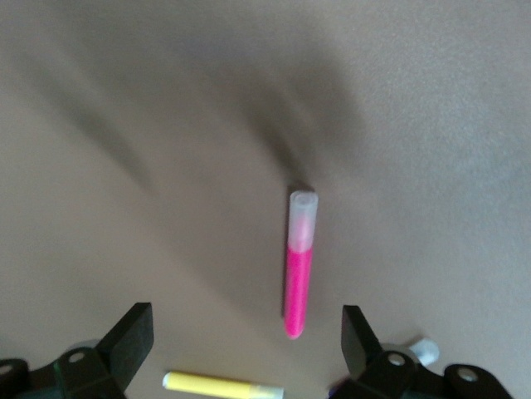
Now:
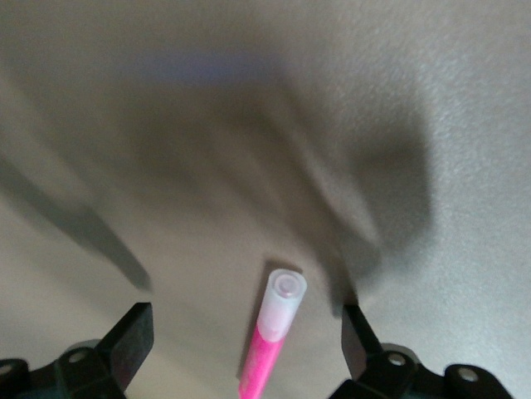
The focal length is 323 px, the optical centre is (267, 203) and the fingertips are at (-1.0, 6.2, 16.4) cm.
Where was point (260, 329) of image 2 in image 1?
[290, 245]
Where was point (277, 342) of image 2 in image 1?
[306, 250]
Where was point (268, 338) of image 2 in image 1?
[298, 250]
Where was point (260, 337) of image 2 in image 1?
[292, 251]
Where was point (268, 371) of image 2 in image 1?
[305, 283]
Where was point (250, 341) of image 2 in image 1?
[285, 265]
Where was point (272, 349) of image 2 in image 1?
[303, 259]
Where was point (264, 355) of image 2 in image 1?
[298, 268]
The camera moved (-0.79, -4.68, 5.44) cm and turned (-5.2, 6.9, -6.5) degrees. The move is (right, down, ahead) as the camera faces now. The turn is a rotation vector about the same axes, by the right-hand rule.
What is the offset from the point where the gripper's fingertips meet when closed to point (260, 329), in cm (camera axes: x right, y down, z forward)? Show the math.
Match in image 1: (290, 245)
Lens distortion: small
With the camera's turn undone = (290, 245) rotated by (5.2, -6.9, 6.5) degrees = (248, 216)
Shift in y = 216 - 329 = -113 px
Pixels from centre = 216 - 203 = 13 px
Depth = (focal length · move down - pixels from centre · move ahead) / shift = (323 · (-4.68) - 13 · 5.44) / (-113) = (-1511.64 - 70.72) / (-113) = -1582.36 / (-113) = 14.0 cm
Right of the camera = (x - centre x) · depth / focal length = (260 - 267) · 14.0 / 323 = -0.3 cm
Down from the camera = (y - centre y) · depth / focal length = (329 - 203) · 14.0 / 323 = 5.5 cm
From the fingertips = (right, down, depth) - fingertips = (-0.3, 5.5, 14.0) - (-1.0, 6.2, 16.4) = (0.7, -0.7, -2.4) cm
Would the fingertips close on that exact spot? yes
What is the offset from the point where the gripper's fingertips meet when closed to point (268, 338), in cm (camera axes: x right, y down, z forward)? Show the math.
Match in image 1: (298, 250)
Lens distortion: small
With the camera's turn undone = (298, 250) rotated by (5.2, -6.9, 6.5) degrees = (255, 221)
Shift in y = 221 - 338 = -117 px
Pixels from centre = 221 - 203 = 18 px
Depth = (focal length · move down - pixels from centre · move ahead) / shift = (323 · (-4.68) - 18 · 5.44) / (-117) = (-1511.64 - 97.92) / (-117) = -1609.56 / (-117) = 13.8 cm
Right of the camera = (x - centre x) · depth / focal length = (268 - 267) · 13.8 / 323 = 0.0 cm
Down from the camera = (y - centre y) · depth / focal length = (338 - 203) · 13.8 / 323 = 5.8 cm
From the fingertips = (right, down, depth) - fingertips = (0.0, 5.8, 13.8) - (-1.0, 6.2, 16.4) = (1.0, -0.4, -2.6) cm
Would the fingertips close on that exact spot? maybe
